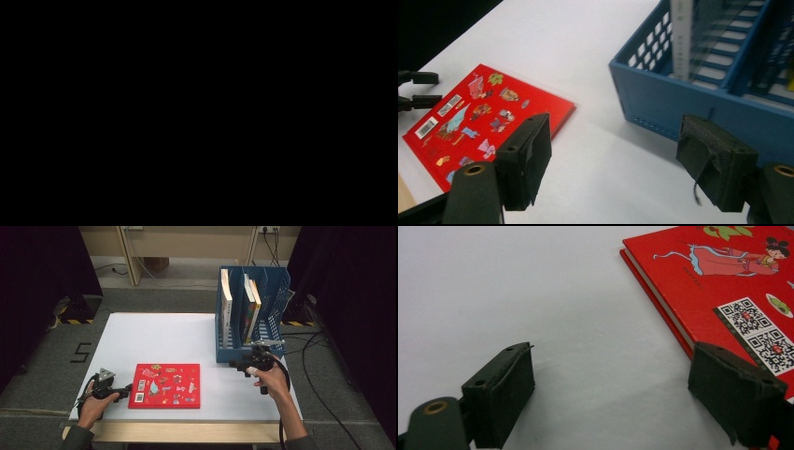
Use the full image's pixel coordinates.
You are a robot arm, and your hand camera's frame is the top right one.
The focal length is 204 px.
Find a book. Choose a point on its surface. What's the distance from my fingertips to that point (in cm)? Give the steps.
Where the fingertips would meet: at (611, 123), depth ≈ 11.2 cm
Book: at (486, 116), depth ≈ 29.8 cm
Forward = object depth - fingertip depth = 29.8 - 11.2 = 18.6 cm
Right of the fingertips ≈ -17.0 cm
Down from the fingertips ≈ 0.0 cm
Distance = √(forward² + right² + down²) = √(18.6² + (-17.0)² + 0.0²) = 25.2 cm
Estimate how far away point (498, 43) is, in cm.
42.8
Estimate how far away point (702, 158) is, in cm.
8.0
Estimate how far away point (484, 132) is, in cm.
28.1
